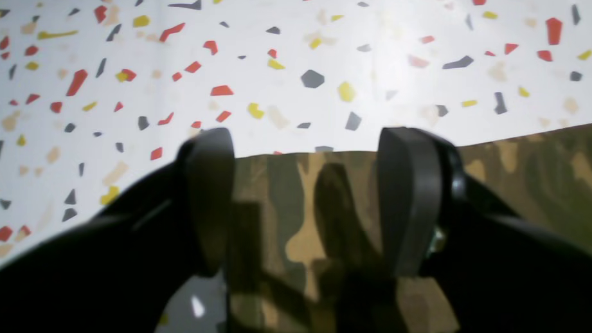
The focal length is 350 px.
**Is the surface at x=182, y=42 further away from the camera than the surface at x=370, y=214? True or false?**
True.

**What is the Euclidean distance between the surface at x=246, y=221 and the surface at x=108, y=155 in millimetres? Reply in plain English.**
Roughly 102 millimetres.

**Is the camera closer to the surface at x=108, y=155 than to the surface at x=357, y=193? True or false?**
False.

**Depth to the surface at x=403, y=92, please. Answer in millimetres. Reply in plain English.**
202 millimetres, roughly.

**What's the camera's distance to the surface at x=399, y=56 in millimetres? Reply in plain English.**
It's 211 millimetres away.

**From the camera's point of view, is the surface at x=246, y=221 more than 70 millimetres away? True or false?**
True.

